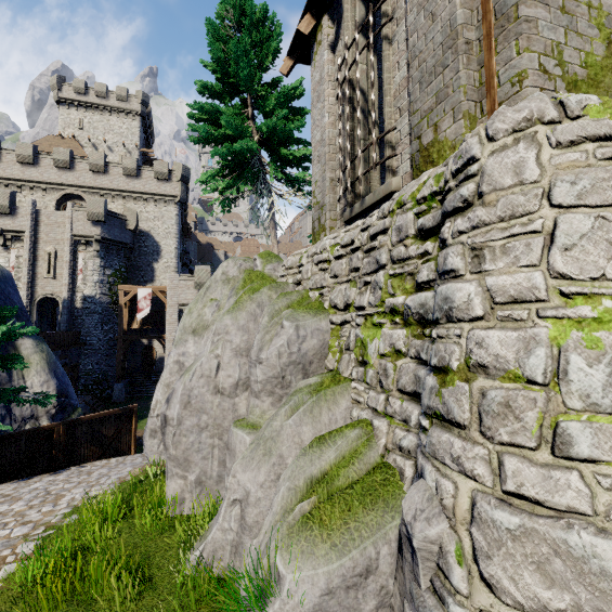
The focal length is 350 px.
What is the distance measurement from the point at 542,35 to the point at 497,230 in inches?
99.1

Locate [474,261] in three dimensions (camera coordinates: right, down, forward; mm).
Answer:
(1321, -352, 2776)

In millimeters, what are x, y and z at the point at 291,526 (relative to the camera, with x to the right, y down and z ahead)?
(-145, 2131, 3384)

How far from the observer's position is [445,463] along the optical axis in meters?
2.48

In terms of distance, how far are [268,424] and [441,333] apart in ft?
9.58

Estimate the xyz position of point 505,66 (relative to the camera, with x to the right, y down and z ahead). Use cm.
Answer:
(207, -251, 367)

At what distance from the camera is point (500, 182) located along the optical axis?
8.99 ft

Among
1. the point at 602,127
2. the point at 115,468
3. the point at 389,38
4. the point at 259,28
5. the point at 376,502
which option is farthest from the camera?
the point at 259,28

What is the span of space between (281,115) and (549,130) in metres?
11.0

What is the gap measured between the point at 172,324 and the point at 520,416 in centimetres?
3017

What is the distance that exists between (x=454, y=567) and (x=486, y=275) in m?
1.92

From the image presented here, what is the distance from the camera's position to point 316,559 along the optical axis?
118 inches

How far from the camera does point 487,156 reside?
2949 mm

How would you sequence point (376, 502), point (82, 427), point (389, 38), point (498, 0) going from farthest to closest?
point (82, 427)
point (389, 38)
point (498, 0)
point (376, 502)

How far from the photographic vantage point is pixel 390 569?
2.97 meters

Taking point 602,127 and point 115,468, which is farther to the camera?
point 115,468

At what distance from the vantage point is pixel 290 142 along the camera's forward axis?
46.7ft

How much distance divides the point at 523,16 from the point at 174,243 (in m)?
36.6

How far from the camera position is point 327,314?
6.21m

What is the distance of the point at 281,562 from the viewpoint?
3.04 metres

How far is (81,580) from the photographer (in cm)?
444

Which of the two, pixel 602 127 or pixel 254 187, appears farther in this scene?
pixel 254 187
